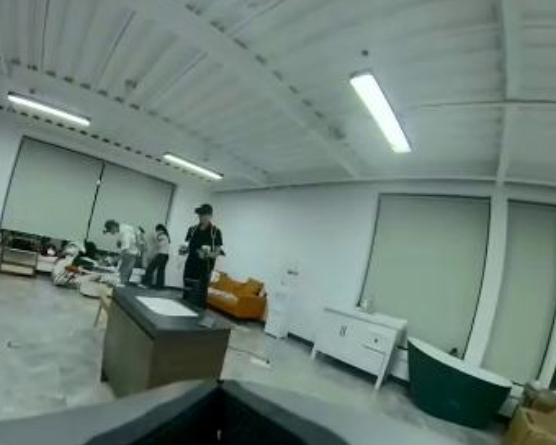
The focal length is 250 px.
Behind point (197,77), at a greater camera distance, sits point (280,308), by 143 cm.
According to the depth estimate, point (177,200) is 534 cm from the camera.
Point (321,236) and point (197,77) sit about 287 cm from each other.
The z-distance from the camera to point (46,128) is 336 cm.
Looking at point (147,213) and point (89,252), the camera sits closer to point (89,252).
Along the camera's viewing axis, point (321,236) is 408 cm out.
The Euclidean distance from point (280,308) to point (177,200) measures 339 cm.
